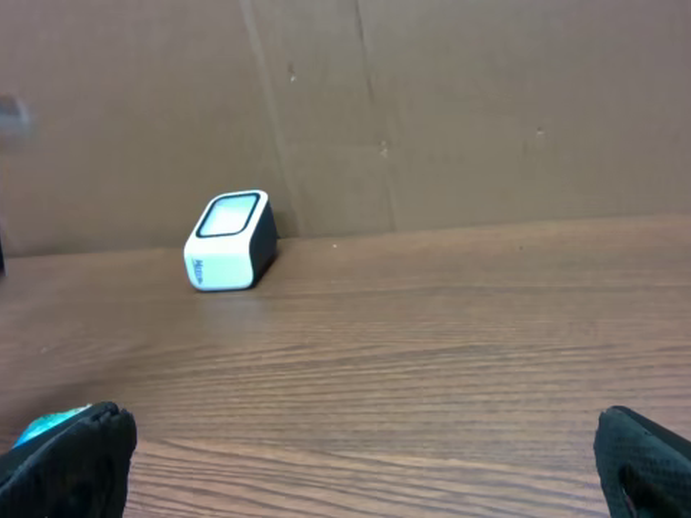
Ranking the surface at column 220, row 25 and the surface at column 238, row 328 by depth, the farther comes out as the surface at column 220, row 25.
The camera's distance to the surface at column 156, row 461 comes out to 354 mm.
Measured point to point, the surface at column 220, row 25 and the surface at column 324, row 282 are 351 mm apart.
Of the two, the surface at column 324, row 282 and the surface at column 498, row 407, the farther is the surface at column 324, row 282.
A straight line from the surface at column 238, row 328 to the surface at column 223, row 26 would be 380 mm long.
